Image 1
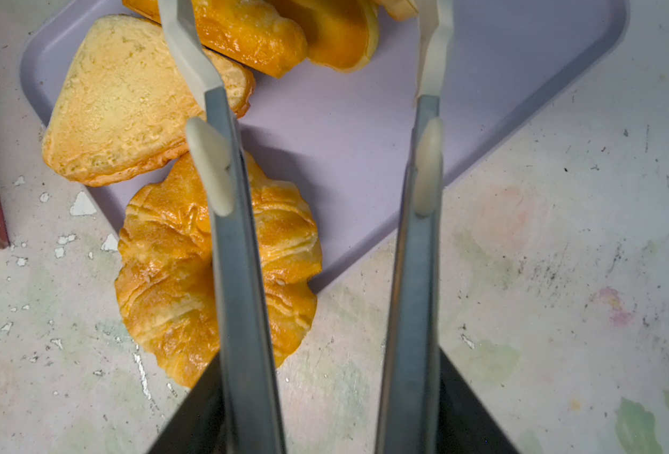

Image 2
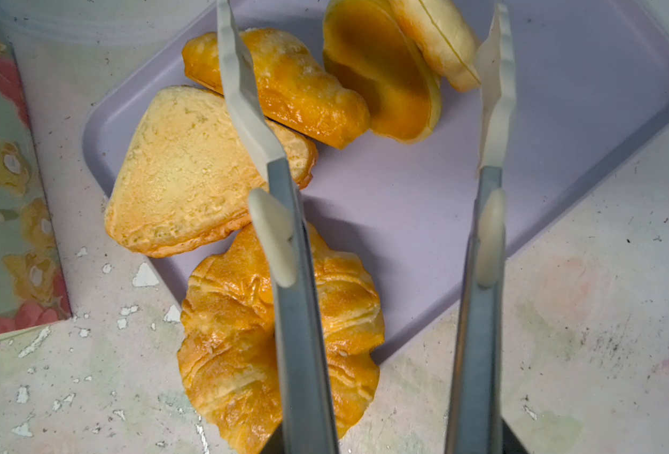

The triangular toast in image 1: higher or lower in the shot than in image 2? higher
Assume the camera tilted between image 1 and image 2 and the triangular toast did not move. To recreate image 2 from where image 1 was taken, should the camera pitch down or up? up
